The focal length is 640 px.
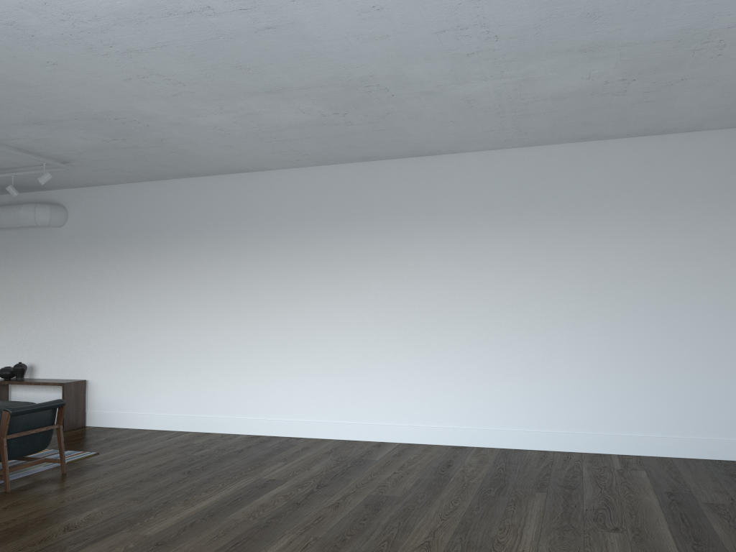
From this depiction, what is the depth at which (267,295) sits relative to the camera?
7.76 m

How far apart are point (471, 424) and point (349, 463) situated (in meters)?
1.50

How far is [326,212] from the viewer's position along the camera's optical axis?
757 centimetres

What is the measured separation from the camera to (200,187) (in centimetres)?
813

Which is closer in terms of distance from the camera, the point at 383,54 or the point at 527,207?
the point at 383,54

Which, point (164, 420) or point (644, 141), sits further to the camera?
point (164, 420)

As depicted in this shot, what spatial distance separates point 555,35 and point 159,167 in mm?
5118

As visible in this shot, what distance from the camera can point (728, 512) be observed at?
459 centimetres

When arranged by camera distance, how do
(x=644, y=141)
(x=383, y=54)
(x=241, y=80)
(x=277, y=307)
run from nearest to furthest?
(x=383, y=54), (x=241, y=80), (x=644, y=141), (x=277, y=307)

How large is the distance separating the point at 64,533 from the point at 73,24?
3.31 m

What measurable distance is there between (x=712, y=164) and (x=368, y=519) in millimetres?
4765

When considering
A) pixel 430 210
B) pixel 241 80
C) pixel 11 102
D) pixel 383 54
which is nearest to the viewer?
pixel 383 54

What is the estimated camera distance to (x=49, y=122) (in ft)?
18.9

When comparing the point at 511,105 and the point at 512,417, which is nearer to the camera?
the point at 511,105

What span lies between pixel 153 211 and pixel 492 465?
17.4 ft

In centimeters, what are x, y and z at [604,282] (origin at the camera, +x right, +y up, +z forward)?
(244, -7, 656)

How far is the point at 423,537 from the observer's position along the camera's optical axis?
4149mm

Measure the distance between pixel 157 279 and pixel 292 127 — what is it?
3.34 metres

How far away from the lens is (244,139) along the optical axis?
6406 mm

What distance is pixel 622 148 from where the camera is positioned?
6.57m

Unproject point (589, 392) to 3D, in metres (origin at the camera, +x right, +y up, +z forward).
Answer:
(2.27, -1.19, 6.56)

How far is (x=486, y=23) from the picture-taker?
389 cm

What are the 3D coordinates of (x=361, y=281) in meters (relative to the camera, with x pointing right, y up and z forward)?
(-0.08, -0.06, 7.39)
